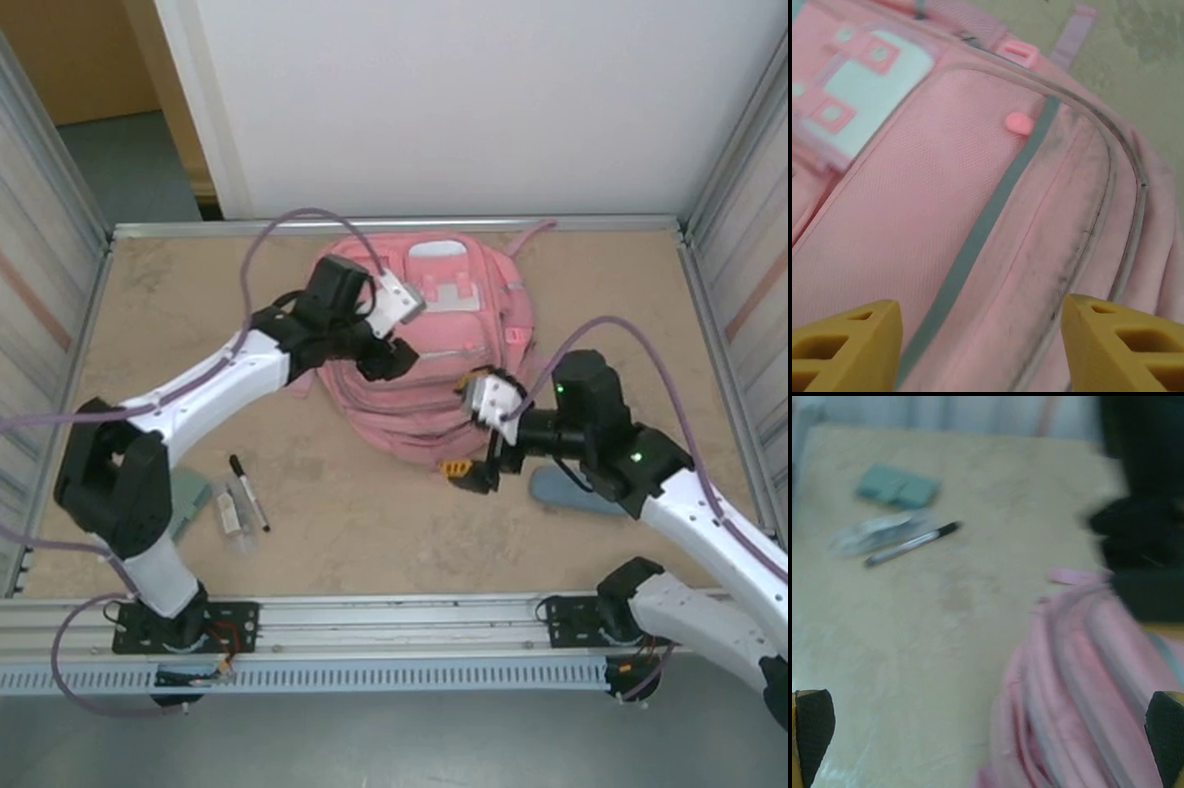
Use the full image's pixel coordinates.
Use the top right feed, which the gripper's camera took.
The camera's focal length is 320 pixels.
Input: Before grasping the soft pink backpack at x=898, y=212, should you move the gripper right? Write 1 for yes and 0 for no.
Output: 0
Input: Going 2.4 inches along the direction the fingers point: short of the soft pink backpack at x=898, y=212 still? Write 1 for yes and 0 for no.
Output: 1
